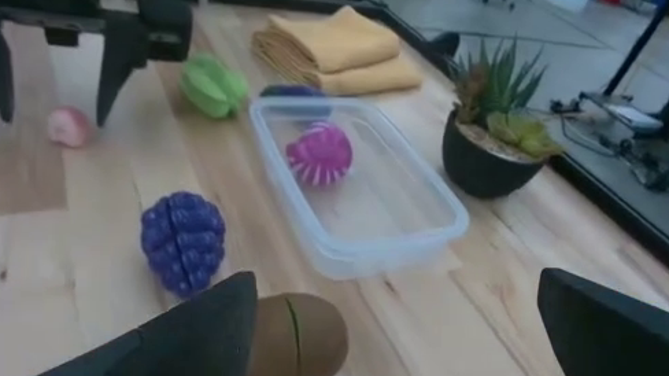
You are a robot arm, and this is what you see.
depth at the magenta fruit @ (318,155): 14.0 inches
nearer of the surface at (65,52) and the surface at (421,231): The surface at (421,231)
3D distance between the magenta fruit @ (318,155) and the surface at (255,106): 2.5 inches
further back: the surface at (3,45) or the surface at (572,233): The surface at (572,233)
depth reading for the surface at (32,163): 12.9 inches
